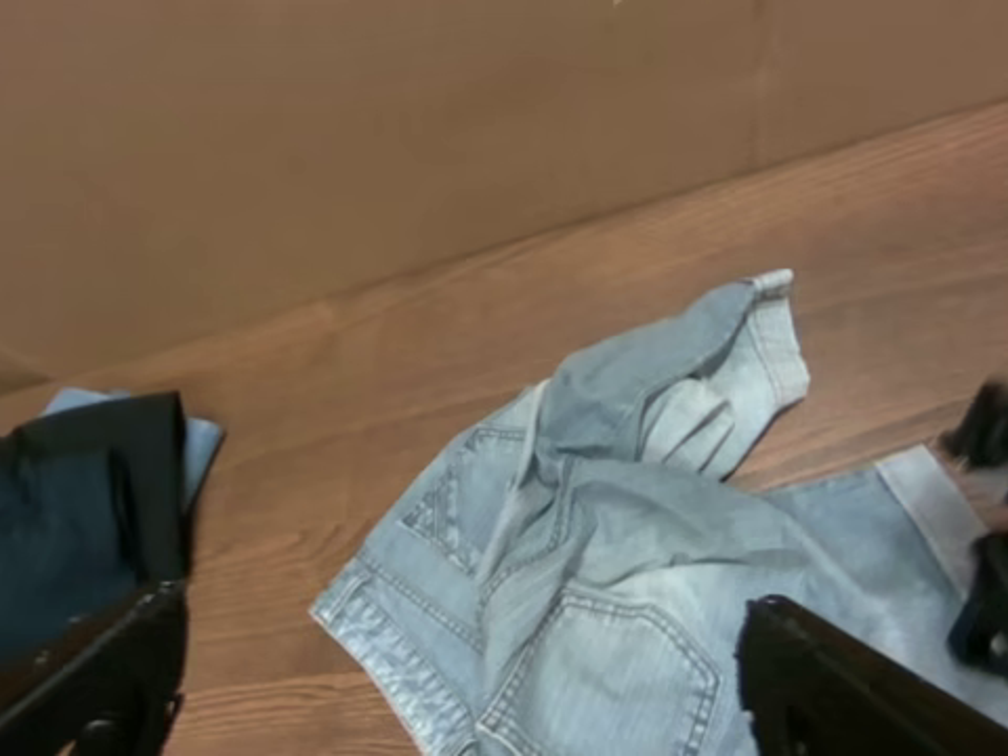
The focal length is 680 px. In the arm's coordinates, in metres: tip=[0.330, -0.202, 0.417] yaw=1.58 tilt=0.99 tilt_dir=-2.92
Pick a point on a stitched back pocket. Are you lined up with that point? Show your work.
Stitched back pocket: pixel (607, 691)
Going straight down, the gripper lands at: (649, 724)
Error right in the image ≈ -0.023 m
Error up in the image ≈ 0.018 m
Image right, in the arm's axes = (cos(yaw), sin(yaw)) = (cos(1.58), sin(1.58)) = (-0.009, 1.000)
Image up, in the arm's axes = (-sin(yaw), cos(yaw)) = (-1.000, -0.009)
Move = error right · image right + error up · image up = -0.023 · (-0.009, 1.000) + 0.018 · (-1.000, -0.009) = (-0.018, -0.023) m
Target = tip + move = (0.330, -0.202) + (-0.018, -0.023) = (0.312, -0.225) m
Distance to move = √((-0.018)² + (-0.023)²) = 0.029 m
Lined up (within 0.02 m)? 0.029 ≥ 0.02, so no
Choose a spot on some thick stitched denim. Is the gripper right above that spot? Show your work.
Thick stitched denim: pixel (534, 605)
Going straight down, the gripper lands at: (649, 724)
Error right in the image ≈ -0.061 m
Error up in the image ≈ 0.067 m
Image right, in the arm's axes = (cos(yaw), sin(yaw)) = (cos(1.58), sin(1.58)) = (-0.009, 1.000)
Image up, in the arm's axes = (-sin(yaw), cos(yaw)) = (-1.000, -0.009)
Move = error right · image right + error up · image up = -0.061 · (-0.009, 1.000) + 0.067 · (-1.000, -0.009) = (-0.066, -0.062) m
Target = tip + move = (0.330, -0.202) + (-0.066, -0.062) = (0.264, -0.264) m
Distance to move = √((-0.066)² + (-0.062)²) = 0.091 m
Lined up (within 0.02 m)? 0.091 ≥ 0.02, so no
